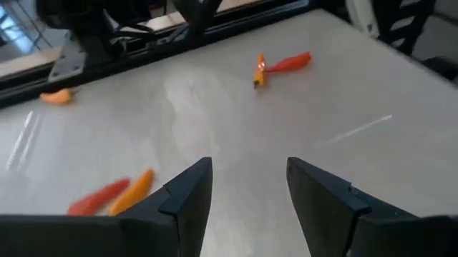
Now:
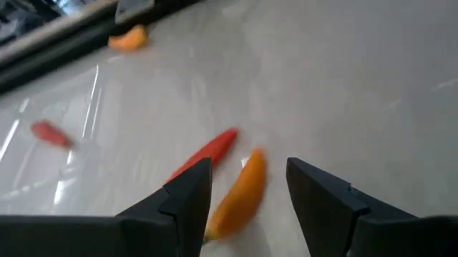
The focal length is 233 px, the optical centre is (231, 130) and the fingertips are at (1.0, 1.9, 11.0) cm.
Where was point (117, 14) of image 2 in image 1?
[50, 76]
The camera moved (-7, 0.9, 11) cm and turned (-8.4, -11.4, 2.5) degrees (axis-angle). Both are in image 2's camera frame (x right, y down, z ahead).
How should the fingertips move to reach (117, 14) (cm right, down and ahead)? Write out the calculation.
Same point in image 1: (50, 76)
Lens distortion: small
Without the rotation = (50, 76) rotated by (8.4, 11.4, -2.5) degrees = (107, 54)
Shift in y = 54 - 14 = 40 px
Pixels from centre = 54 - 130 = -76 px
Depth = (focal length × move down - pixels from centre × move ahead) / shift = (233 × 0.9 - (-76) × 11) / 40 = (209.7 - (-836)) / 40 = 1045.7 / 40 = 26.1 cm
Right of the camera ≈ -13.0 cm
Down from the camera ≈ -13.2 cm
From the fingertips = (right, down, depth) - fingertips = (-13.0, -13.2, 26.1) - (1.0, 1.9, 11.0) = (-14.0, -15.1, 15.1) cm
Between the fingers? no
